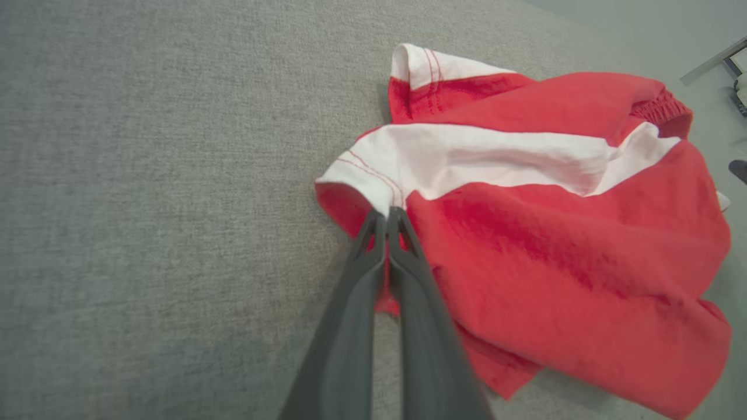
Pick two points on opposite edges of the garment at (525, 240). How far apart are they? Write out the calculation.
Physical size: about 16.1 cm
Opposite edges: (504, 396), (547, 80)
Size in the image = sqrt((547 - 504)^2 + (396 - 80)^2) = 319 px
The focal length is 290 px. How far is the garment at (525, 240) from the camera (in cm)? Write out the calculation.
Depth = focal length * physical size / size in the image = 290 * 16.1 / 319 = 14.6 cm
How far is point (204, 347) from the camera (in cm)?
9.5
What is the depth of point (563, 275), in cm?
12.0
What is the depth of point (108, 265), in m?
0.093
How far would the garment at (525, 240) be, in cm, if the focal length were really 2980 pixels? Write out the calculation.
Depth = focal length * physical size / size in the image = 2980 * 16.1 / 319 = 150.4 cm
